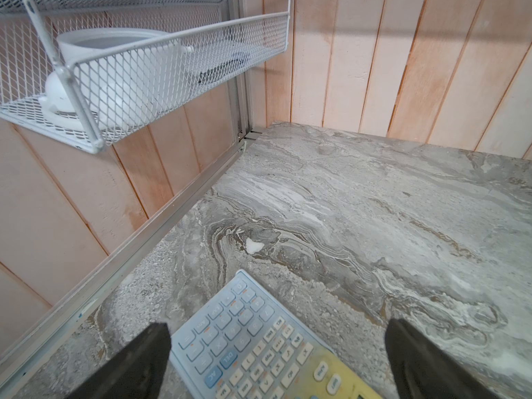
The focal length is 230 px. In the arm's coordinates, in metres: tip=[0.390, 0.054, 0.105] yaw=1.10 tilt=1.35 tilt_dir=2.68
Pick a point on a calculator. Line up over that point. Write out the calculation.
Calculator: at (260, 347)
Where the gripper would land: (279, 388)
Gap right in the picture ~ -0.014 m
Gap up in the picture ~ 0.022 m
Picture right, in the arm's axes = (cos(yaw), sin(yaw)) = (cos(1.10), sin(1.10)) = (0.454, 0.891)
Picture up, in the arm's axes = (-sin(yaw), cos(yaw)) = (-0.891, 0.454)
Move = gap right * picture right + gap up * picture up = -0.014 * (0.454, 0.891) + 0.022 * (-0.891, 0.454) = (-0.026, -0.002) m
Goal = tip + move = (0.390, 0.054) + (-0.026, -0.002) = (0.364, 0.052) m
Length of the move = sqrt((-0.026)**2 + (-0.002)**2) = 0.026 m
Already lined up (within 0.02 m)? 0.026 >= 0.02, so no
